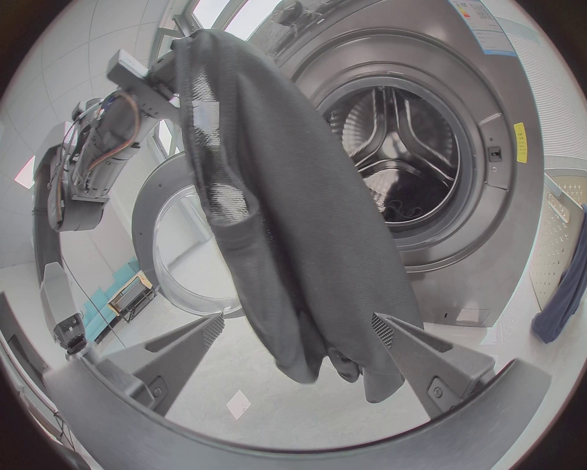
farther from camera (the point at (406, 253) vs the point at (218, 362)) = the point at (218, 362)
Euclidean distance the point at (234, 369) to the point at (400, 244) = 74 cm
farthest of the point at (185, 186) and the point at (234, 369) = the point at (234, 369)
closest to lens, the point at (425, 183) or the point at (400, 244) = the point at (400, 244)
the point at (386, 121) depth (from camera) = 37 cm
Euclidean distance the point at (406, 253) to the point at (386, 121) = 38 cm
